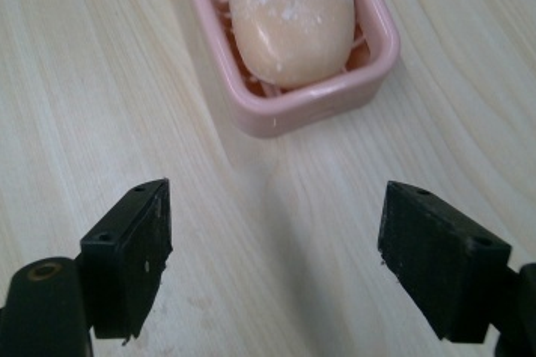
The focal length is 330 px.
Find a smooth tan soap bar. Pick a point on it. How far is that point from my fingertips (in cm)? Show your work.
Where the fingertips would meet: pixel (269, 195), depth ≈ 11.2 cm
Smooth tan soap bar: pixel (294, 29), depth ≈ 14.3 cm
Ahead = object depth − fingertip depth = 14.3 − 11.2 = 3.1 cm
Right of the fingertips ≈ 1.4 cm
Down from the fingertips ≈ -7.1 cm
Total distance = √(ahead² + right² + down²) = √(3.1² + 1.4² + (-7.1)²) = 7.9 cm
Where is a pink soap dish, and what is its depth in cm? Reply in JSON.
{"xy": [273, 110], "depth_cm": 14.8}
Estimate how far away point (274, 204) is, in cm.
17.3
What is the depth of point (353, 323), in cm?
16.2
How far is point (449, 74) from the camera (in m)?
0.18
